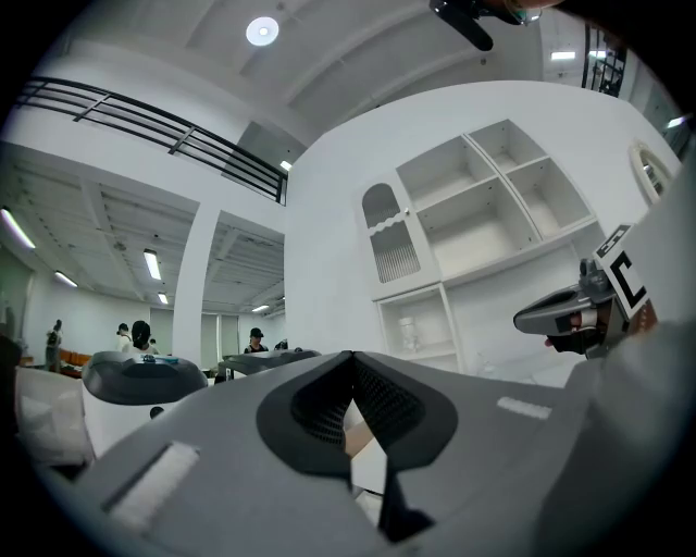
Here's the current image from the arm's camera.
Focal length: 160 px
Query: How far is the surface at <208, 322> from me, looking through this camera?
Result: 426.9 cm
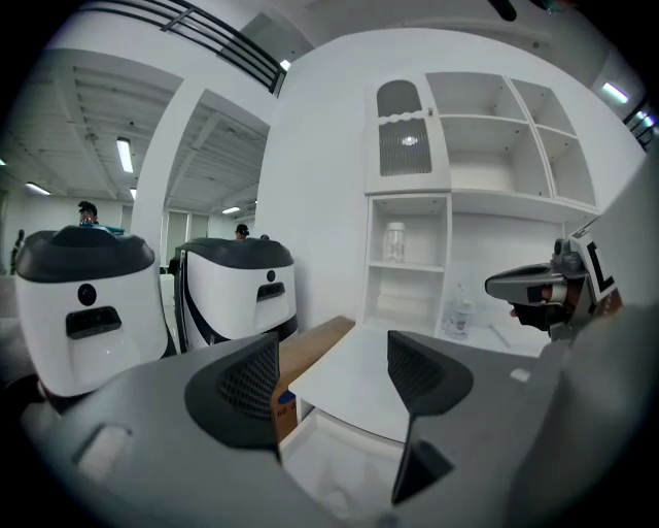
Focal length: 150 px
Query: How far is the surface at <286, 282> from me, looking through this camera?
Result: 75.4 cm
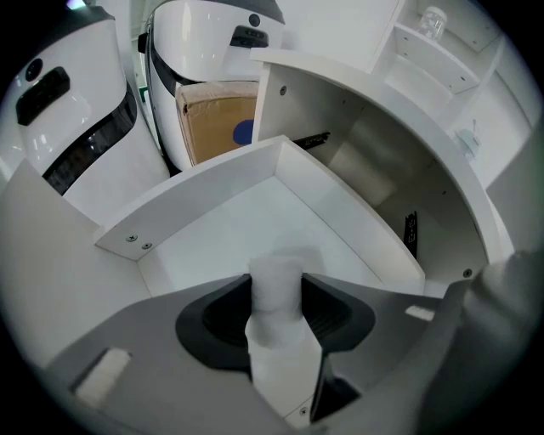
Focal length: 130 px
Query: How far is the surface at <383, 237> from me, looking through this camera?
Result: 15.3 cm
